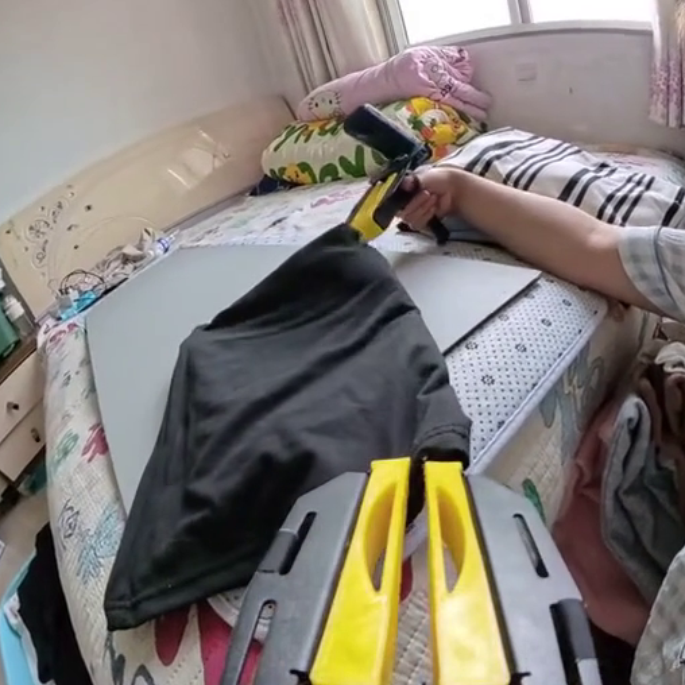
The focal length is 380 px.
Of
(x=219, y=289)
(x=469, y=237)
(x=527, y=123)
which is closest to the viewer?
(x=469, y=237)

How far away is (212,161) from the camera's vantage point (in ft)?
10.805

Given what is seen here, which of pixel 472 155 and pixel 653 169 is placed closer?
pixel 472 155

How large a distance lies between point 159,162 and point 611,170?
10.969 feet

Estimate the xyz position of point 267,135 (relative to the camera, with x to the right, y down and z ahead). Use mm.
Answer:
(-774, -2045, 3554)

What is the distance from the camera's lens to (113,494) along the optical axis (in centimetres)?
50.8

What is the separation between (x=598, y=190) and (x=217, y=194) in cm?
329.1

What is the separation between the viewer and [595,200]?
68.5 cm

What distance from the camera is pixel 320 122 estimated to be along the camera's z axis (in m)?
2.639

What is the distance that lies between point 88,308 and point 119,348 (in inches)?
55.06

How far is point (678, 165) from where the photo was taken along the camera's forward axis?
1498 millimetres

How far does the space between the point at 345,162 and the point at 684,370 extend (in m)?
2.298

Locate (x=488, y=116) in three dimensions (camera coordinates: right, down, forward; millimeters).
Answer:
(953, -1720, 2477)

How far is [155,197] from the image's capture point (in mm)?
3038

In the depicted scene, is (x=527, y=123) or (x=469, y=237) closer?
(x=469, y=237)

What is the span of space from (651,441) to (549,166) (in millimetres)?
670

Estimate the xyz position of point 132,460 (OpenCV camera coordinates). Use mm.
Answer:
(-328, 157, 525)

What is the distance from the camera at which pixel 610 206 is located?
66.8 centimetres

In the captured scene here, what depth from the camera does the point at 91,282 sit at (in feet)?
7.434

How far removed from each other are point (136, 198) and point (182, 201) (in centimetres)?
40.0

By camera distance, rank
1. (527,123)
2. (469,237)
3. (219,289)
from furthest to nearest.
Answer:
(527,123)
(219,289)
(469,237)

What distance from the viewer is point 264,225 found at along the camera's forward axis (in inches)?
69.23
